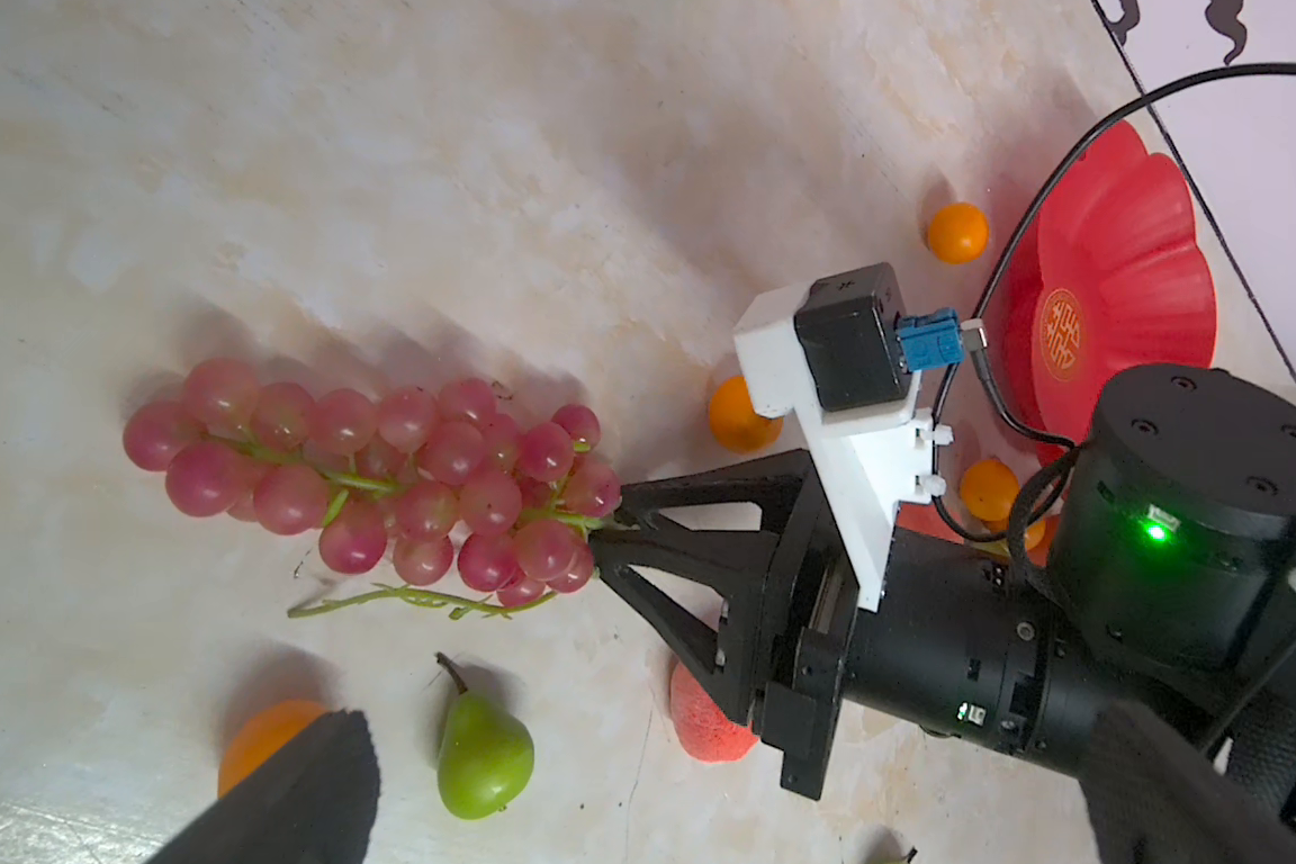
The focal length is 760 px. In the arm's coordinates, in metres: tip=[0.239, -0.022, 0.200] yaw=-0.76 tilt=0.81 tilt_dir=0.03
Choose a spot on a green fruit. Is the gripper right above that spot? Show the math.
Green fruit: at (483, 768)
Where the gripper would land: (384, 548)
Offset right in the image: about 0.031 m
Offset up in the image: about -0.069 m
Image right, in the arm's axes = (cos(yaw), sin(yaw)) = (cos(-0.76), sin(-0.76)) = (0.725, -0.689)
Image up, in the arm's axes = (-sin(yaw), cos(yaw)) = (0.689, 0.725)
Move = offset right * image right + offset up * image up = 0.031 * (0.725, -0.689) + (-0.069) * (0.689, 0.725) = (-0.025, -0.071) m
Goal = tip + move = (0.239, -0.022) + (-0.025, -0.071) = (0.214, -0.093) m
Length of the move = sqrt((-0.025)^2 + (-0.071)^2) = 0.075 m
Lined up (within 0.02 m)? 0.075 >= 0.02, so no
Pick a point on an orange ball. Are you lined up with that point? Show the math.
Orange ball: at (955, 230)
Where the gripper would land: (384, 548)
Offset right in the image: about 0.290 m
Offset up in the image: about 0.125 m
Image right, in the arm's axes = (cos(yaw), sin(yaw)) = (cos(-0.76), sin(-0.76)) = (0.725, -0.689)
Image up, in the arm's axes = (-sin(yaw), cos(yaw)) = (0.689, 0.725)
Move = offset right * image right + offset up * image up = 0.290 * (0.725, -0.689) + 0.125 * (0.689, 0.725) = (0.296, -0.109) m
Goal = tip + move = (0.239, -0.022) + (0.296, -0.109) = (0.535, -0.131) m
Length of the move = sqrt(0.296^2 + (-0.109)^2) = 0.315 m
Lined up (within 0.02 m)? 0.315 >= 0.02, so no
